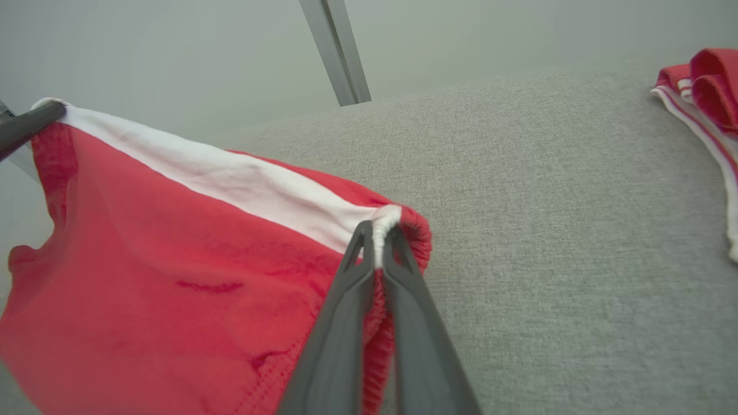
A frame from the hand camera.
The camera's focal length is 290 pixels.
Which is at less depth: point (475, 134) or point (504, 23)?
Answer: I'd say point (475, 134).
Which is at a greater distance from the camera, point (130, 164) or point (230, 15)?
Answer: Point (230, 15) is further away.
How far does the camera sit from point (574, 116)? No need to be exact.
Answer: The camera is 0.20 m from point (574, 116).
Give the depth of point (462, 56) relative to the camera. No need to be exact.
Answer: Estimated at 0.55 m.
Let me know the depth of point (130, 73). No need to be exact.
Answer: About 0.65 m.
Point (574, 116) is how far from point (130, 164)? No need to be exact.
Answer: That's roughly 0.30 m.
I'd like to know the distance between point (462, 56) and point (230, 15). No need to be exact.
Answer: Estimated: 0.46 m.
